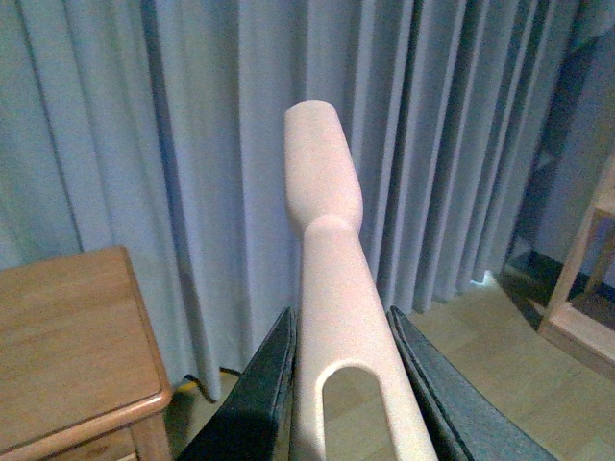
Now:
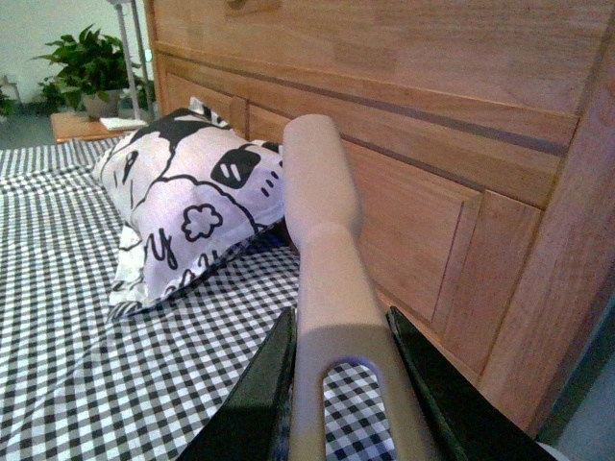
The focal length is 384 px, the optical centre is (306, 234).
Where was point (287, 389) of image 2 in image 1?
on the gripper
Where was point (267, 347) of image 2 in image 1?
on the gripper
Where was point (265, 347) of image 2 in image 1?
on the gripper
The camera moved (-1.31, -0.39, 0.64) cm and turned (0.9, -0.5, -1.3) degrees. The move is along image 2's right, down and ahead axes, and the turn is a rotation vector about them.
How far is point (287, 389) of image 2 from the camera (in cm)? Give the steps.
Match in image 1: it moves with the camera, so can't triangulate
Estimated depth ≈ 7.7 cm
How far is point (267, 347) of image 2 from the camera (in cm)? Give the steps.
Match in image 1: it moves with the camera, so can't triangulate
Estimated depth ≈ 8.1 cm
